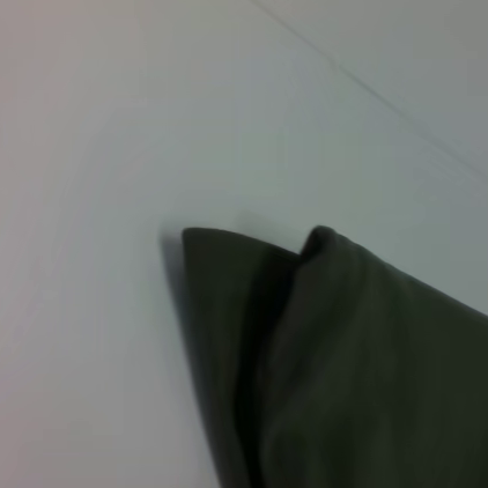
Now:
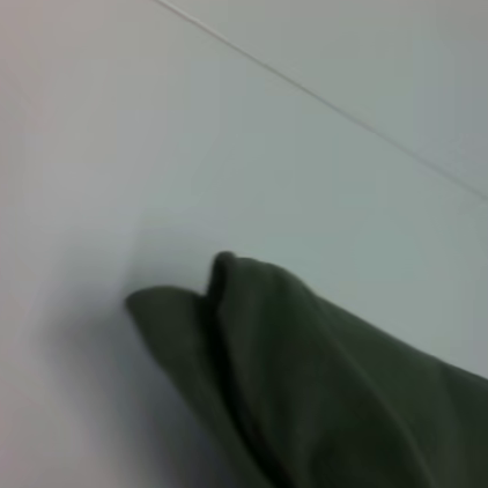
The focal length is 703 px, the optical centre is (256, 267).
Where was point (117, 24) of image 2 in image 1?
out of view
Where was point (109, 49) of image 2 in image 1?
out of view
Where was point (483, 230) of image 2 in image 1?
[375, 124]
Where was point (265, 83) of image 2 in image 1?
out of view
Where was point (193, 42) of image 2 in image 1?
out of view
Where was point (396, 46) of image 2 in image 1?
out of view
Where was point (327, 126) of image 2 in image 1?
out of view
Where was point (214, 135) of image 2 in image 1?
out of view
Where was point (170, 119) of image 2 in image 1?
out of view
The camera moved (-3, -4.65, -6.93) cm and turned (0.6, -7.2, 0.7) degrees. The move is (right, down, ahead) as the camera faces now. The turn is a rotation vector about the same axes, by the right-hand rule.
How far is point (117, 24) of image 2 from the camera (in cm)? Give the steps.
Same point in image 1: out of view, so can't triangulate
Depth by eye: about 30.9 cm
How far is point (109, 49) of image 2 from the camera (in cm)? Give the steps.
Same point in image 1: out of view, so can't triangulate
Depth by eye: about 29.9 cm
